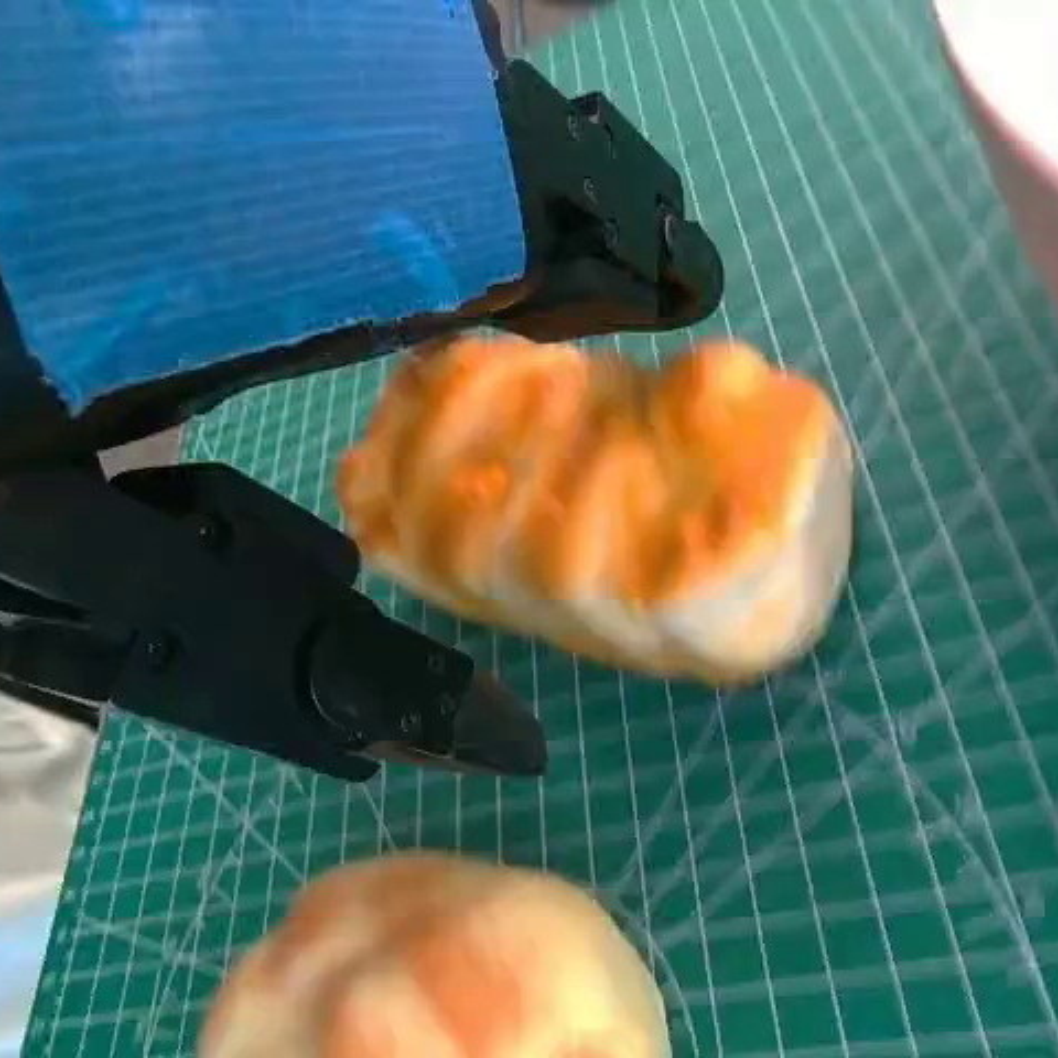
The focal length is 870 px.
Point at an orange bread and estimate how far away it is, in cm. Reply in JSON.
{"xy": [649, 519], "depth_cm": 14.4}
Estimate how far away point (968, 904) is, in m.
0.13
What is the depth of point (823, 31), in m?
0.27
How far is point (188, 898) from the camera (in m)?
0.20
